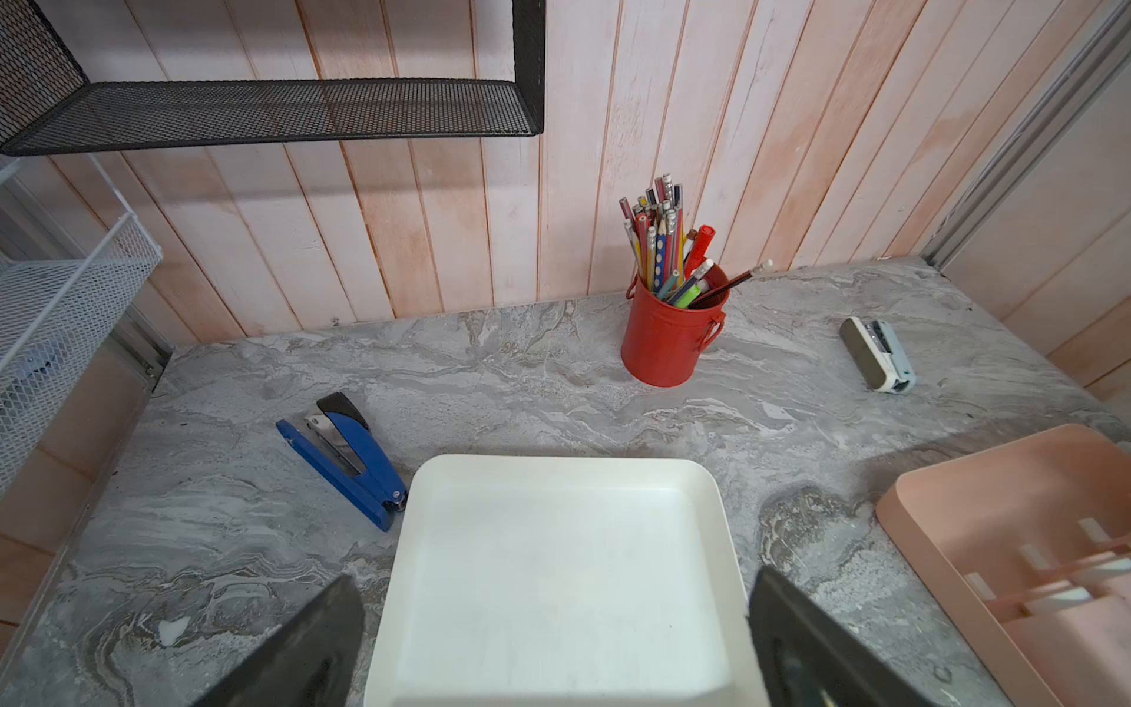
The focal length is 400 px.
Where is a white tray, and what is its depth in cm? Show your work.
Position in the image: (567, 580)
Opposite edges: (390, 581), (741, 581)
Size in the image = 741 - 390 = 351 px
Actual size ≈ 26.9 cm
Depth = focal length * actual size / size in the image = 400 * 26.9 / 351 = 30.7 cm
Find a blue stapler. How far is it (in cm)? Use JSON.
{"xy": [367, 482], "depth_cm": 35.2}
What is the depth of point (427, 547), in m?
0.339
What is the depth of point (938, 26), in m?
0.438
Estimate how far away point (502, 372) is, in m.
0.465
